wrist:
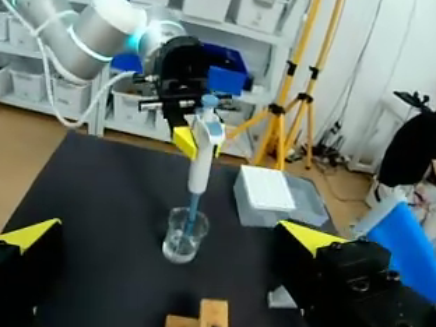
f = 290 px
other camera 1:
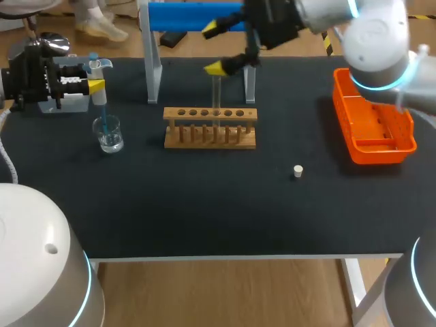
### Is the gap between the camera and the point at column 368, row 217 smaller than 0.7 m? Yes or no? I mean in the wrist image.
yes

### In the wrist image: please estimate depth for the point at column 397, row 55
roughly 2.28 m

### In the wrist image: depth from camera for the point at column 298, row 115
roughly 2.05 m

